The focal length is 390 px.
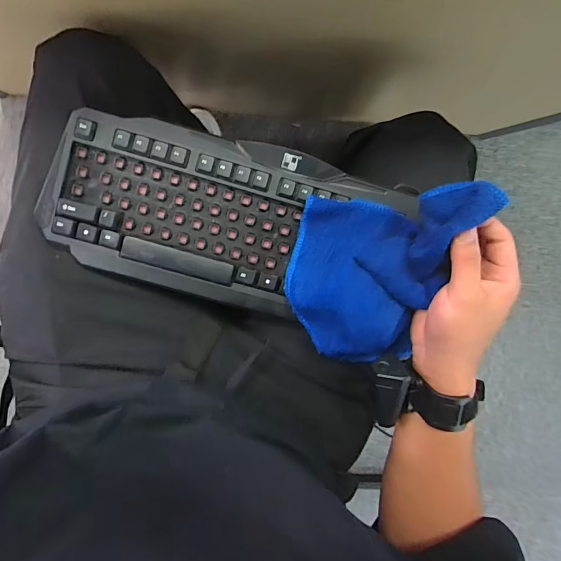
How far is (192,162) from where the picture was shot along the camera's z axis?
0.386 metres

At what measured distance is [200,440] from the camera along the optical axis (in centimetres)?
35.0

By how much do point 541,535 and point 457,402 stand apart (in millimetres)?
1314

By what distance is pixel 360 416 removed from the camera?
0.479 m

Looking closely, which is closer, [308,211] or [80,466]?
[80,466]

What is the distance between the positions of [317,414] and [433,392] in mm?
152

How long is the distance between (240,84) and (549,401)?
120.8 cm

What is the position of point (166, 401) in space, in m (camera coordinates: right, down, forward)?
(-0.105, 0.111, 0.374)

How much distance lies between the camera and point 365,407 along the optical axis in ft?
1.553

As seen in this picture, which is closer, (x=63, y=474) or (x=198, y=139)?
(x=63, y=474)

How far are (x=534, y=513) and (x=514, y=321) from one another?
605mm

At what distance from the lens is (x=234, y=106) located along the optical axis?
0.893 m

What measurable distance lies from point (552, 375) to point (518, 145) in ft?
2.164

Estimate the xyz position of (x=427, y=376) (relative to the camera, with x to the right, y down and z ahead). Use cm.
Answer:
(13.3, 8.5, 35.9)

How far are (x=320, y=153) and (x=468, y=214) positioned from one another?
26.85 inches

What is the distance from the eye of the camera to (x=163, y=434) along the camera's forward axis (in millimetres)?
348

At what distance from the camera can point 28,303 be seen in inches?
16.21

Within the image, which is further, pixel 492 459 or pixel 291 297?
pixel 492 459

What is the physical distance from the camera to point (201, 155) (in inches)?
15.12

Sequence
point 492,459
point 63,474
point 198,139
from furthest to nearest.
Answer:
point 492,459
point 198,139
point 63,474

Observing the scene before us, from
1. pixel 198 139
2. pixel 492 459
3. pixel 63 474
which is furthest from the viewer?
pixel 492 459

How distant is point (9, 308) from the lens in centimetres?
43.2

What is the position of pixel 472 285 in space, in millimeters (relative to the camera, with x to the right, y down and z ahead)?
(154, 3, 312)
